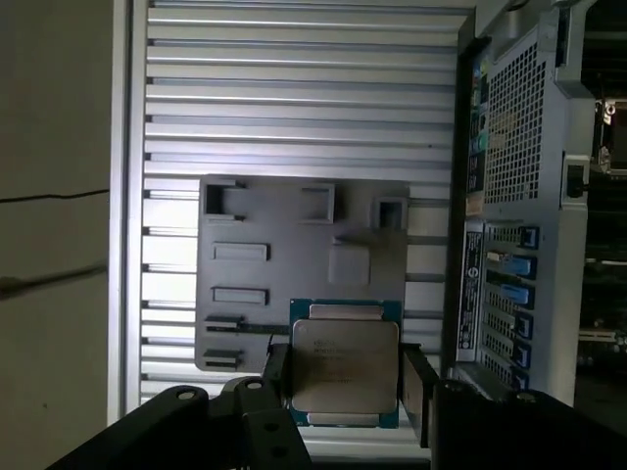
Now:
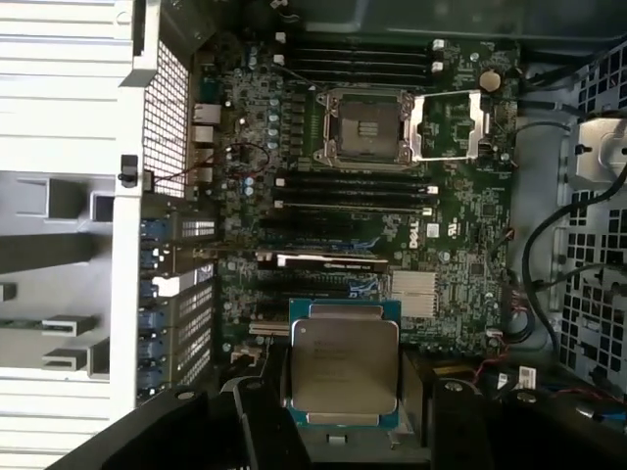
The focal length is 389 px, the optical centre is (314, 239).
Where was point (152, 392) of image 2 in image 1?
hidden
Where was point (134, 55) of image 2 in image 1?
[556, 66]
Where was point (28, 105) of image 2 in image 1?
[284, 111]
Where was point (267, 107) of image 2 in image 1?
hidden
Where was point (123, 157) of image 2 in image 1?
[570, 167]
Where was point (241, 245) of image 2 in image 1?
hidden
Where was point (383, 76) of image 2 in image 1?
out of view
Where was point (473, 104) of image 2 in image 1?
out of view
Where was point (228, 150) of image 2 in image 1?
hidden
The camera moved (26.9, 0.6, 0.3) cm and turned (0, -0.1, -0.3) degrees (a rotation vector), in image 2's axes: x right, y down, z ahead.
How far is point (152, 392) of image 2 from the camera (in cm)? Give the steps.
Match in image 1: hidden, so can't triangulate
Depth ~ 26.4 cm
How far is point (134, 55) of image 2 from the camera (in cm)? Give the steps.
Match in image 1: (556, 66)
Lens distortion: small
Corrected for the turn = (556, 66) rotated by (0, 0.1, 0.3) degrees = (558, 67)
Parallax in x = 558 - 134 = 424 px
Pixels from centre = 558 - 314 = 244 px
Depth = (focal length * move right - pixels from centre * move ahead) / parallax = (389 * 26.9 - 244 * 0.3) / 424 = (10464.1 - 73.2) / 424 = 10390.9 / 424 = 24.5 cm
